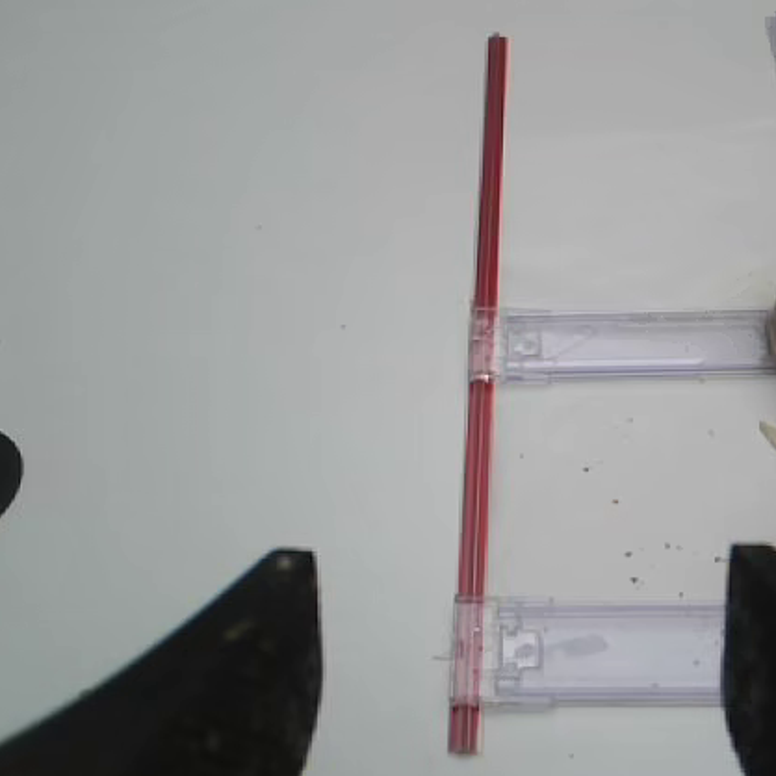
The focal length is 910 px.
camera range to the red strip near (478, 370) - 40.1 cm
fingertip-to-red strip near (478, 370) lateral offset - left 1.5 cm
